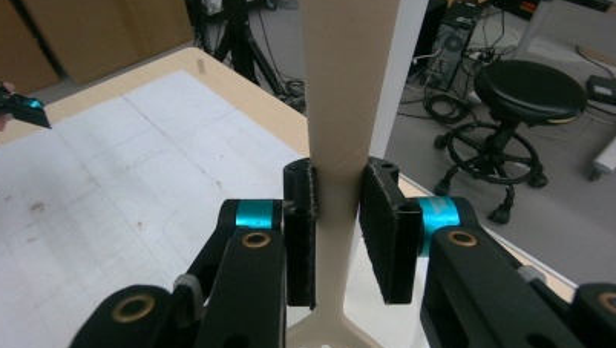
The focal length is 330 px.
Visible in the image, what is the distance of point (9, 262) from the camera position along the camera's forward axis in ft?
1.335

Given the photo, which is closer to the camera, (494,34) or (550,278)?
(550,278)

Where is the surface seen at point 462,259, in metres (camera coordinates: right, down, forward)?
(0.028, 0.016, 0.061)

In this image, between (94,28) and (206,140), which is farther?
(94,28)

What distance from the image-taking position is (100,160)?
20.55 inches

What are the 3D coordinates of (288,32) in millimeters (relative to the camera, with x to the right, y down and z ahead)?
(-125, -918, 2159)

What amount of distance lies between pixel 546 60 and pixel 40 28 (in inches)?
103.97

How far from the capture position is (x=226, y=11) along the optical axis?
1.390m

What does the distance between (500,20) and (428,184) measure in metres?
1.695

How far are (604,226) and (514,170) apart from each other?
341mm

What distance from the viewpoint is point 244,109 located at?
0.628 metres

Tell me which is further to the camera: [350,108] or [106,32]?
[106,32]

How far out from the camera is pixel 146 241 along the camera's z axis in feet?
1.404

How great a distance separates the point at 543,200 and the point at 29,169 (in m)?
1.550

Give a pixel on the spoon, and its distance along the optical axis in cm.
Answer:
(347, 105), 7.9 cm

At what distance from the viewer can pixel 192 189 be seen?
48.6cm

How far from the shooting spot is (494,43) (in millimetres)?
2064

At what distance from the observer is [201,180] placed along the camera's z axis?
19.59 inches
